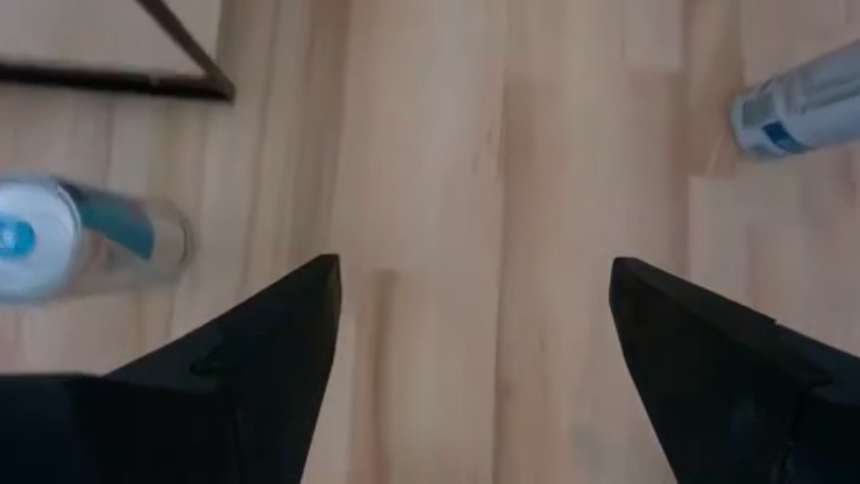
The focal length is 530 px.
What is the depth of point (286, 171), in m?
0.345
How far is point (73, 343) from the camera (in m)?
0.313
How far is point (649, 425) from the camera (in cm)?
35.9
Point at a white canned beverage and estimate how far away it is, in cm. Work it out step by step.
Position in the image: (46, 238)
Opposite edges: (56, 177), (66, 296)
Size in the image = √((66 - 56)² + (296 - 177)²) = 119 px
Real size ≈ 4.6 cm
Distance from the camera = focal length × real size / size in the image = 530 × 4.6 / 119 = 20.5 cm
